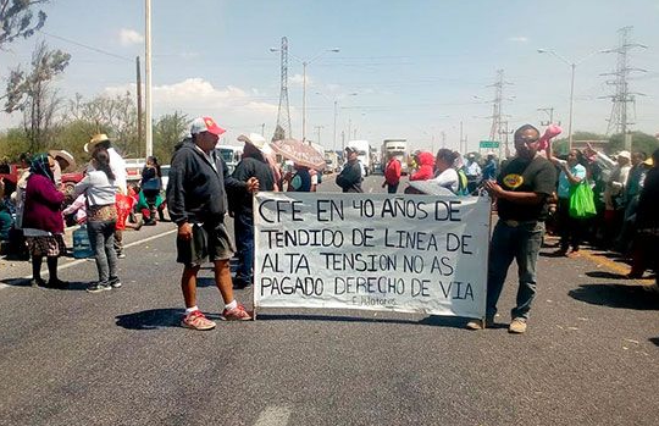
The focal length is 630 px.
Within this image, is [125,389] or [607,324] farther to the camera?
[607,324]

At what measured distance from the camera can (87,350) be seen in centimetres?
543

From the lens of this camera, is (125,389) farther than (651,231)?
No

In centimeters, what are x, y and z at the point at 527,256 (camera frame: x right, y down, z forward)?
(194, 43, 617)

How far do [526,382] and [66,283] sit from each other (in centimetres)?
615

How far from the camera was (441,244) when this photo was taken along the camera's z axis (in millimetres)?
6467

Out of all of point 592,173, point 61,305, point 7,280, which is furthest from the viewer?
point 592,173

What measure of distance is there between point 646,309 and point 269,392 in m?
5.01

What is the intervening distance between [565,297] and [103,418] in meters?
5.90

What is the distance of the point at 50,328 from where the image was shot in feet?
20.2

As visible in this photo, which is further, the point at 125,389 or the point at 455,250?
the point at 455,250

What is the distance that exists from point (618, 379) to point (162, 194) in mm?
15778

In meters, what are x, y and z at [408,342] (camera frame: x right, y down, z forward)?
(0.72, 1.18, 5.77)

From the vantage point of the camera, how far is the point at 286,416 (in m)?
4.06

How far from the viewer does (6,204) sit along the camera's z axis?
11.2m

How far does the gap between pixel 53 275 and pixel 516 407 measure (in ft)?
20.7

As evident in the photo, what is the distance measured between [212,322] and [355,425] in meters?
2.63

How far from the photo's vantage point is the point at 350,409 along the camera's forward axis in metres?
4.18

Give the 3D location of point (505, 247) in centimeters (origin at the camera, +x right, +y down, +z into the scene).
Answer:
(177, 34, 634)

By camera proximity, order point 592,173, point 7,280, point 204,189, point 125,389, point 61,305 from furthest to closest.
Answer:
point 592,173, point 7,280, point 61,305, point 204,189, point 125,389

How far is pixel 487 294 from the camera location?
21.1 feet

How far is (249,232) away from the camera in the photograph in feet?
26.1

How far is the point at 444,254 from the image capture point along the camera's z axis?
254 inches
